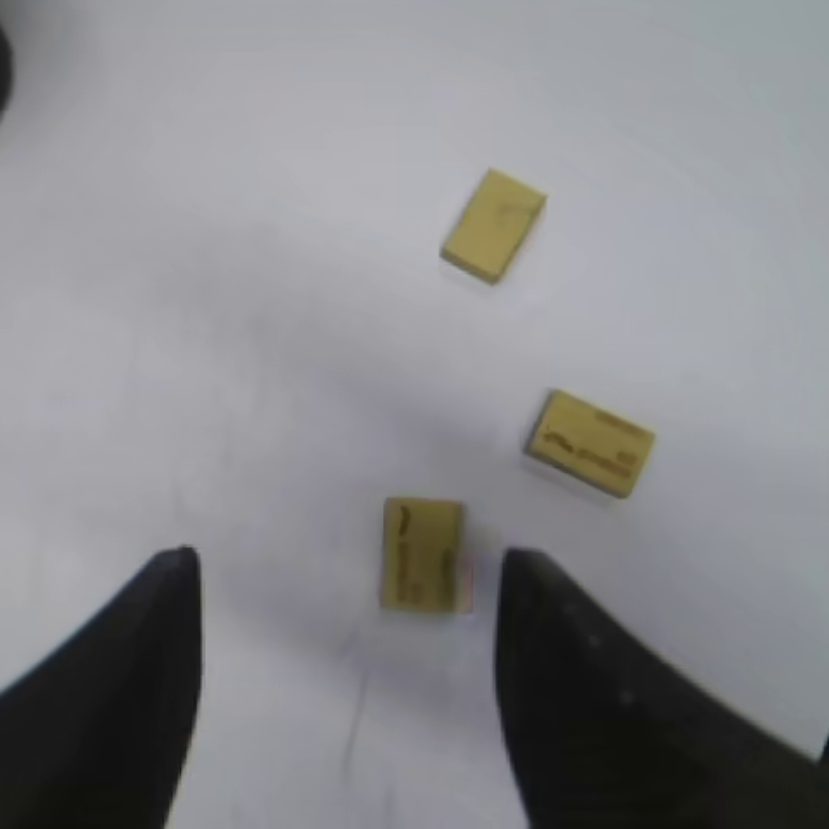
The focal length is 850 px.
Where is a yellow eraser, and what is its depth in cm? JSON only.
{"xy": [503, 211], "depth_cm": 25.7}
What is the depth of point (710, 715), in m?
0.077
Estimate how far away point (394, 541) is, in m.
0.246
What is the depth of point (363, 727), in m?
0.239
